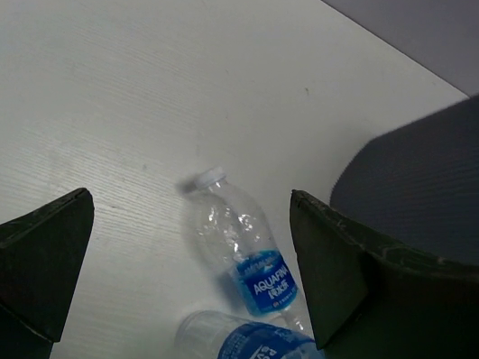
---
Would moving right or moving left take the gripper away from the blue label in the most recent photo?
Left.
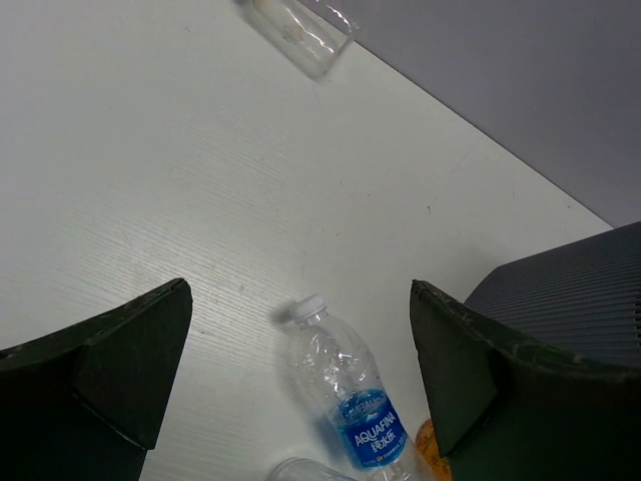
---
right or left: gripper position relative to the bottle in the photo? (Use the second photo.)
Left.
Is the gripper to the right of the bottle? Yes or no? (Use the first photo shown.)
No.
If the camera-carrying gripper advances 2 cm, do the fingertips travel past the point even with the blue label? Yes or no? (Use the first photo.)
No.
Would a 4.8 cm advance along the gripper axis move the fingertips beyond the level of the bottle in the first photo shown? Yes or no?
No.
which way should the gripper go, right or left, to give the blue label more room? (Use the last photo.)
Left.
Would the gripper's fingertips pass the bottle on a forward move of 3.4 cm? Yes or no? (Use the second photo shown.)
No.
